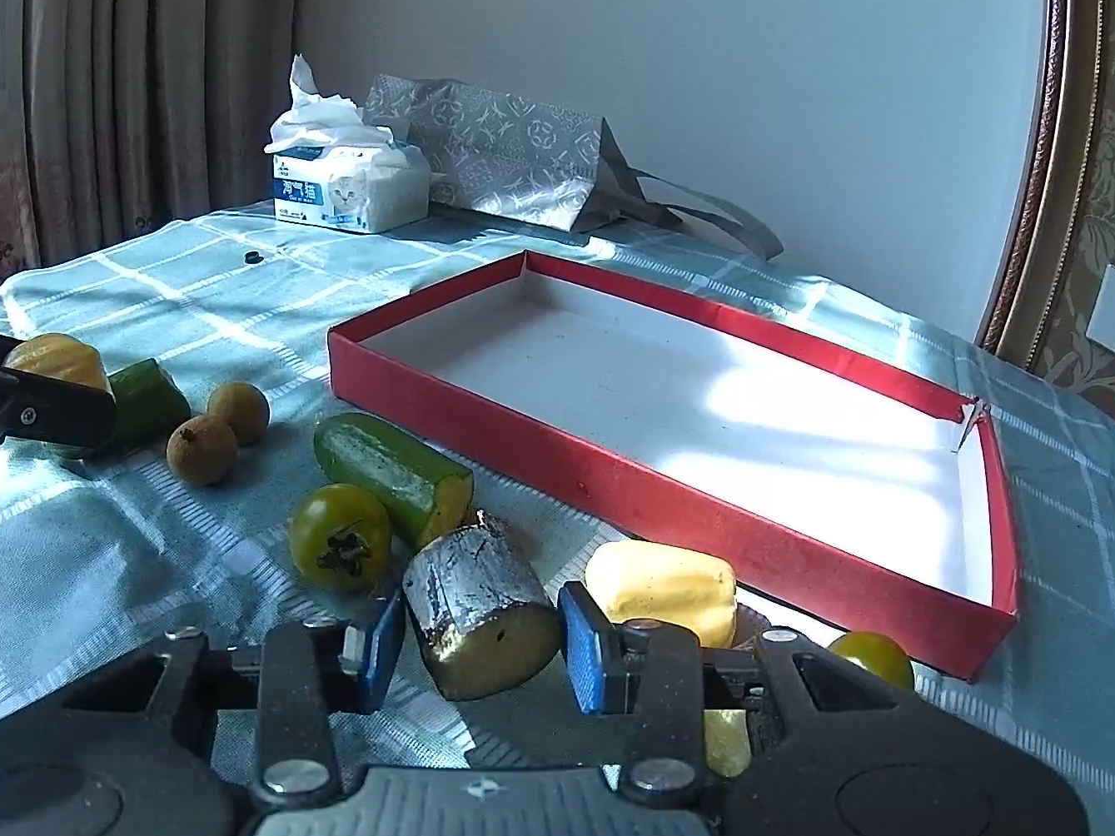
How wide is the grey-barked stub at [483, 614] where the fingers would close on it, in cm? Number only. 2.8
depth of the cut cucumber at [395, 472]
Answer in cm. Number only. 21.1
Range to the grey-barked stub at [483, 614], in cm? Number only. 11.7
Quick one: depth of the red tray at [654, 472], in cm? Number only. 20.8
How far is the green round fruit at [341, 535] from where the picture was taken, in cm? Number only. 18.3
